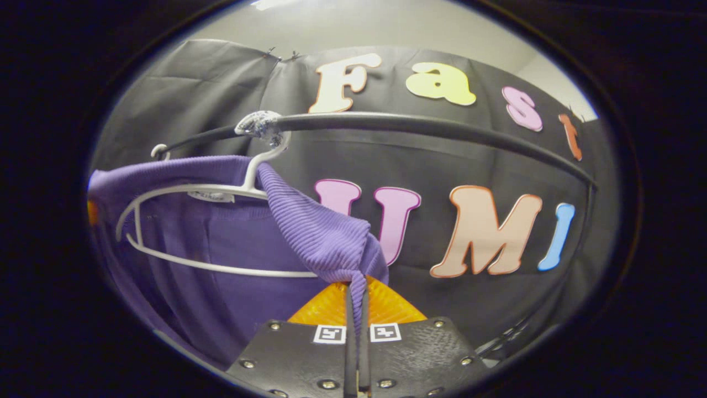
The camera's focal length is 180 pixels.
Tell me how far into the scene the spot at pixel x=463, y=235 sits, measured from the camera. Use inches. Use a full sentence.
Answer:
Looking through the camera, the spot at pixel x=463, y=235 is about 15.0 inches away.
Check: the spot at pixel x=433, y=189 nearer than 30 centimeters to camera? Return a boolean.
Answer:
False
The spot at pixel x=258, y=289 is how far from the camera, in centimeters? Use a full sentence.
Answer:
The spot at pixel x=258, y=289 lies at roughly 14.9 centimeters from the camera.
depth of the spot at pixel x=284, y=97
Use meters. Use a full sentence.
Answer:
The spot at pixel x=284, y=97 appears at a camera distance of 0.554 meters.
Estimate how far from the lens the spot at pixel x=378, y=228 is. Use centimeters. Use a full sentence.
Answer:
Looking through the camera, the spot at pixel x=378, y=228 is about 47.3 centimeters away.
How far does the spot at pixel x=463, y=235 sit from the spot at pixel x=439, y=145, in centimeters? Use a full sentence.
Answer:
distance from the spot at pixel x=439, y=145 to the spot at pixel x=463, y=235 is roughly 27.0 centimeters
